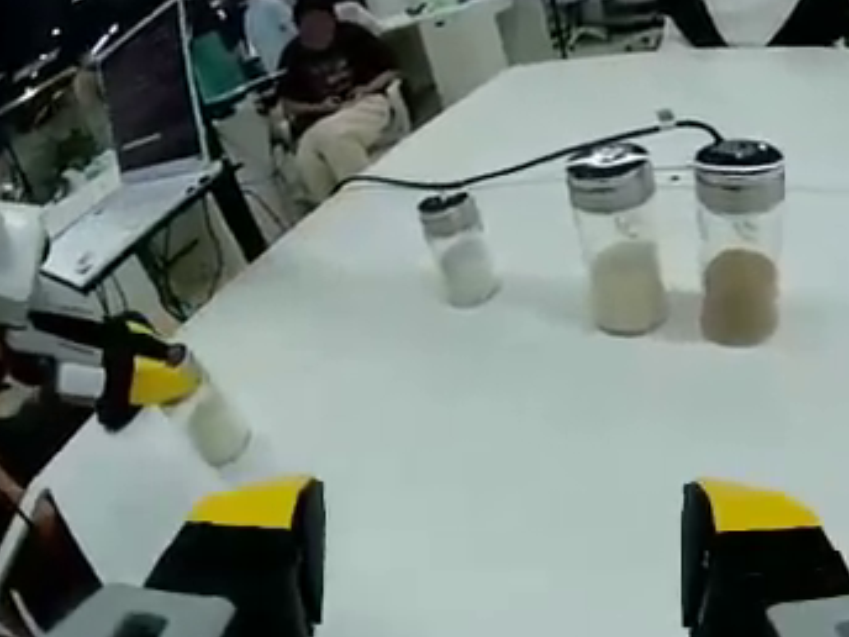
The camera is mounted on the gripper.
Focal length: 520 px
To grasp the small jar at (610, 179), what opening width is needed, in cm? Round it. roughly 5 cm
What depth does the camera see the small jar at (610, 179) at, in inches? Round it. roughly 12 in
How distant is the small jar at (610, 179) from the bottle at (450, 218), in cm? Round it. roughly 14 cm
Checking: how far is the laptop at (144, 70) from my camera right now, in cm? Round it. roughly 61 cm
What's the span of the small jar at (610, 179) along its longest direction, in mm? roughly 128 mm
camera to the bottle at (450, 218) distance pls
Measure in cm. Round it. roughly 39 cm
